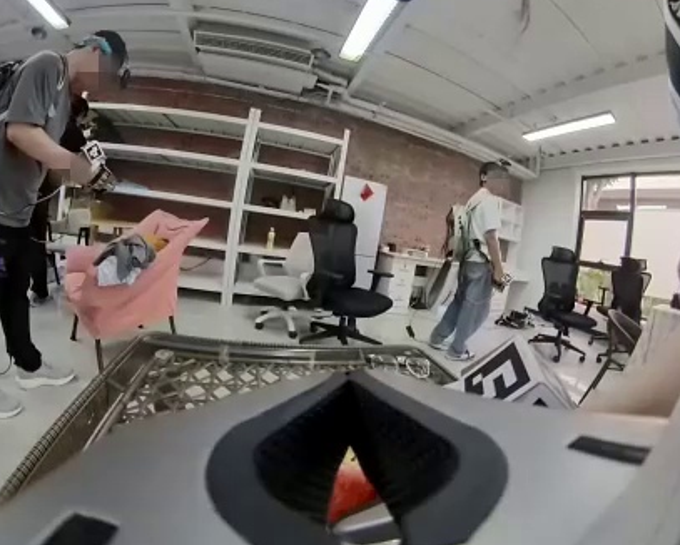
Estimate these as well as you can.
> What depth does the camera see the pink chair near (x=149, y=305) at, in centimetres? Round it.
Roughly 108 centimetres.
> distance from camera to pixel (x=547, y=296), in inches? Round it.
Roughly 87 inches.
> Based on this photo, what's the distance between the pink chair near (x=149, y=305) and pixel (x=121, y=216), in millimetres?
Roughly 2049 millimetres.
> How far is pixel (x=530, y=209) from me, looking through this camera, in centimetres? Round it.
Roughly 354 centimetres.
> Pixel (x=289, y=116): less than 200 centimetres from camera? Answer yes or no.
No.
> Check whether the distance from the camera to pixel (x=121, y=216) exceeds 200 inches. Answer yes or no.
No.
